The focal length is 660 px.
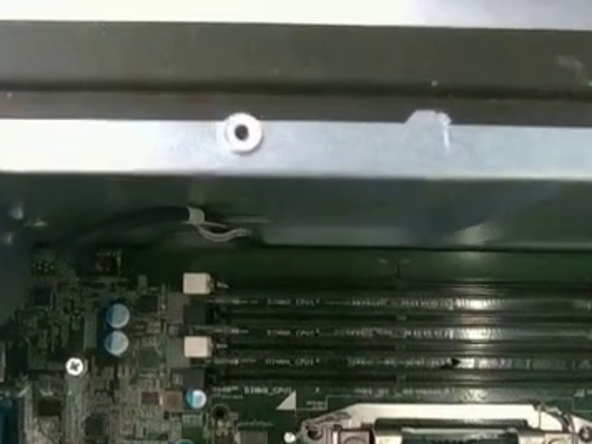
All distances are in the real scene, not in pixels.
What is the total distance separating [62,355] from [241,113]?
6.39 inches

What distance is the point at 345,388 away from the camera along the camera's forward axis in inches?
8.90

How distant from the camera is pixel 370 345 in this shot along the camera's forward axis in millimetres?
229

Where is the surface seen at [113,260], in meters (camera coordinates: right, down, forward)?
(-0.063, 0.013, 0.222)

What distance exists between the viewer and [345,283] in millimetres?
231

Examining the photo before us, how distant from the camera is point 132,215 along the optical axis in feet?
0.564

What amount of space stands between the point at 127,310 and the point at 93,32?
0.499 feet

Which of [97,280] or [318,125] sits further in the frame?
[97,280]

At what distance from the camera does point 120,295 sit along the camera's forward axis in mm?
221

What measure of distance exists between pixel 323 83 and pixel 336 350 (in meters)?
0.157

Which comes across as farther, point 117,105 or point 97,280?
point 97,280

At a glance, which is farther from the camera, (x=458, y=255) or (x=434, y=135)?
(x=458, y=255)

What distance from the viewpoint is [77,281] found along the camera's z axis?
0.719ft

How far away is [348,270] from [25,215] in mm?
113

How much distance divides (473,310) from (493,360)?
0.018m

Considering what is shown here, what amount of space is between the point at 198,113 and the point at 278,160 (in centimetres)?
1.1

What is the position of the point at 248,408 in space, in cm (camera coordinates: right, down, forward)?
(-1.6, 6.3, 22.1)

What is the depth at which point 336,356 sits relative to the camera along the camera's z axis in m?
0.227

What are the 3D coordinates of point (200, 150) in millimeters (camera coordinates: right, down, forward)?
(-12, -9, 81)

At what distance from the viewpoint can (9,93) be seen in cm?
7.8

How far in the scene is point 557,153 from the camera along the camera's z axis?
0.284 ft
